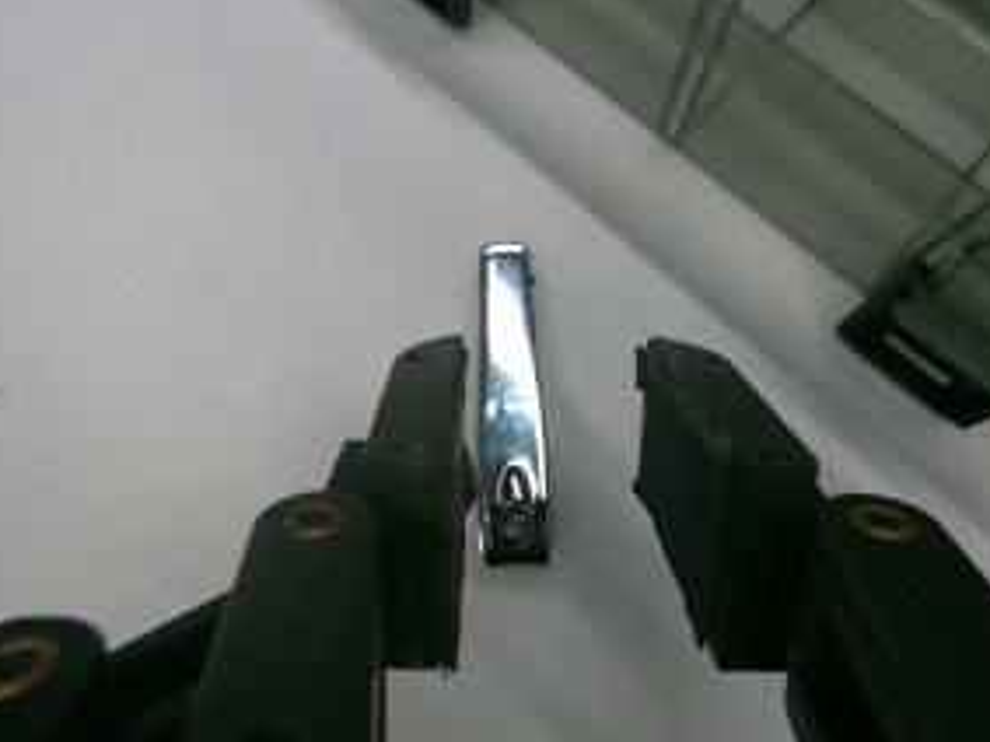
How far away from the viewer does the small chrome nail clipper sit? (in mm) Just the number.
123

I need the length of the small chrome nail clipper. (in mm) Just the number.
56

